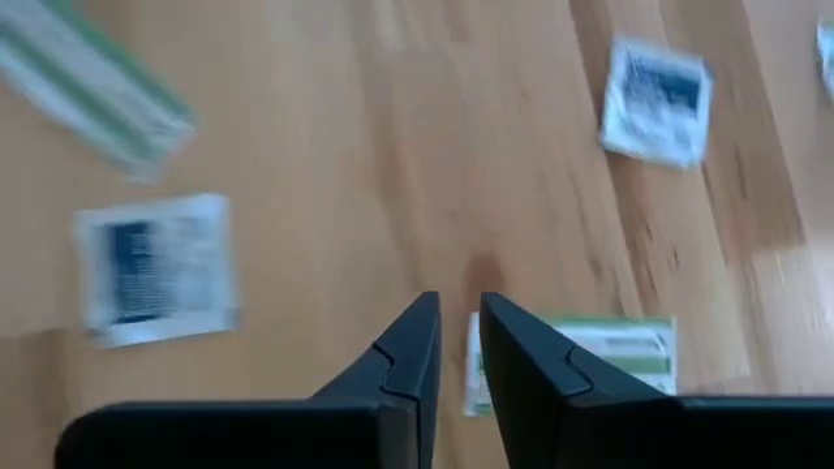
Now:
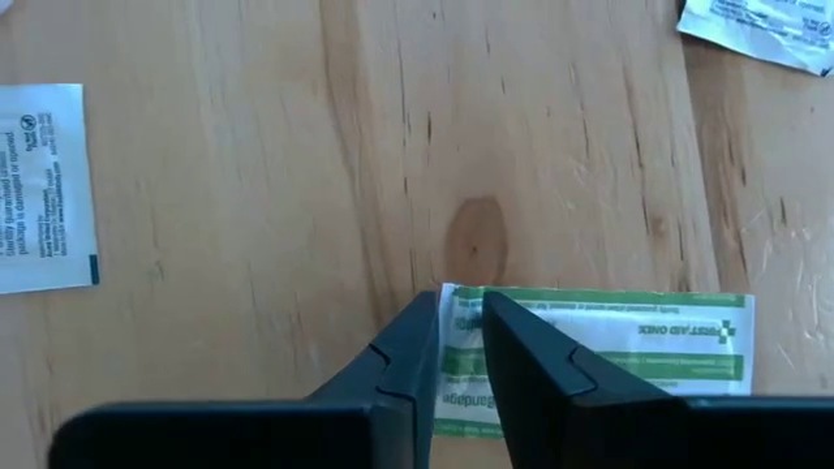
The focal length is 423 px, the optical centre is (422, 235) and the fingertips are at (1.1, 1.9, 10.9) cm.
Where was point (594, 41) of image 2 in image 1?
[550, 153]
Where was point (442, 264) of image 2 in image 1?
[463, 299]
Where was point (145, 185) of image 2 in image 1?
[265, 257]
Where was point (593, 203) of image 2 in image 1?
[556, 255]
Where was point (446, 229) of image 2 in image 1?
[463, 276]
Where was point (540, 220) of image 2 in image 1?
[524, 268]
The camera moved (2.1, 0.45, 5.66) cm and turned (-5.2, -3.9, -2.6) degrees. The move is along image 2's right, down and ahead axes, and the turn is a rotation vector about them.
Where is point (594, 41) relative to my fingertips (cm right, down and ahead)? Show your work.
Match in image 1: (550, 153)
Lens distortion: small
Without the rotation = (550, 153) rotated by (5.2, 3.9, 2.6) degrees = (590, 117)
Disparity in y = 117 - 41 = 76 px
Pixels from centre = 117 - 235 = -118 px
Depth = (focal length * move down - pixels from centre * move ahead) / disparity = (423 * 0.45 - (-118) * 5.66) / 76 = (190.35 - (-667.88)) / 76 = 858.23 / 76 = 11.3 cm
Right of the camera ~ 4.7 cm
Down from the camera ~ -5.3 cm
Offset = (right, down, depth) - fingertips = (4.7, -5.3, 11.3) - (1.1, 1.9, 10.9) = (3.6, -7.2, 0.4) cm
Between the fingers? no
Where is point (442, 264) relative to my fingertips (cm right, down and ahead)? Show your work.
Match in image 1: (463, 299)
Lens distortion: small
Without the rotation = (463, 299) rotated by (5.2, 3.9, 2.6) degrees = (490, 263)
Disparity in x = 490 - 442 = 48 px
Pixels from centre = 490 - 422 = 68 px
Depth = (focal length * move right - pixels from centre * move ahead) / disparity = (423 * 2.1 - 68 * 5.66) / 48 = (888.3 - 384.88) / 48 = 503.42 / 48 = 10.5 cm
Right of the camera = (x - centre x) * depth / focal length = (442 - 422) * 10.5 / 423 = 0.5 cm
Down from the camera = (y - centre y) * depth / focal length = (264 - 235) * 10.5 / 423 = 0.7 cm
Offset = (right, down, depth) - fingertips = (0.5, 0.7, 10.5) - (1.1, 1.9, 10.9) = (-0.6, -1.2, -0.4) cm
Between the fingers? maybe
